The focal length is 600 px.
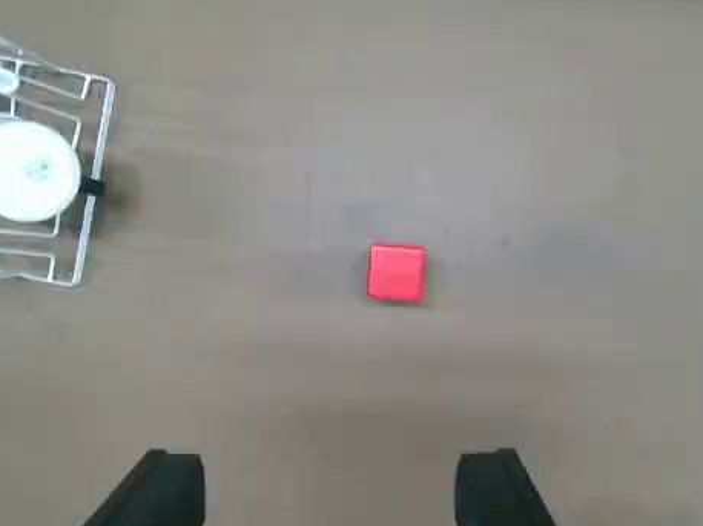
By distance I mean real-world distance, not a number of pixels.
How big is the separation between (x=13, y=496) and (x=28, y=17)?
1.754 feet

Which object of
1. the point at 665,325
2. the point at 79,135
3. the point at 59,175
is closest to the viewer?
the point at 59,175

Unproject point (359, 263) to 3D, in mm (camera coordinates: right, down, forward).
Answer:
(10, 0, 642)

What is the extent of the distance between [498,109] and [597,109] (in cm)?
10.5

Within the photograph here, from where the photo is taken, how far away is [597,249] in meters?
0.624

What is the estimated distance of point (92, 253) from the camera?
663 mm

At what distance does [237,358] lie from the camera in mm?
653

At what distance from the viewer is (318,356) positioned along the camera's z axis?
647 millimetres

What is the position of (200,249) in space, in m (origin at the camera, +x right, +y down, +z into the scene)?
(-0.164, -0.015, 0.654)

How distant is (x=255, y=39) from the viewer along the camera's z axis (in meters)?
0.646

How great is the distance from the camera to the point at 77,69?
66.0cm

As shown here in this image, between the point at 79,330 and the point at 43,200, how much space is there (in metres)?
0.186

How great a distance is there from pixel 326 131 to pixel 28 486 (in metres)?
0.521

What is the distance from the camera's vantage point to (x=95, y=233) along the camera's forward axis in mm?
663

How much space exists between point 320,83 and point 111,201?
26.3 cm

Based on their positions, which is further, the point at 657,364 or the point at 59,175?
the point at 657,364

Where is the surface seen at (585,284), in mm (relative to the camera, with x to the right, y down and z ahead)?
(251, 23, 626)

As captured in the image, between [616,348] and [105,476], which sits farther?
[105,476]

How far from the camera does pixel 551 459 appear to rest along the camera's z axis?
0.632 metres

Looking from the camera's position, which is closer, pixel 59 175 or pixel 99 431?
pixel 59 175

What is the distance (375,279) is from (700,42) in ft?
1.397

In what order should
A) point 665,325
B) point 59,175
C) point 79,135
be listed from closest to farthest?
point 59,175 < point 665,325 < point 79,135

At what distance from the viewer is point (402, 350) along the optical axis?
64.0cm
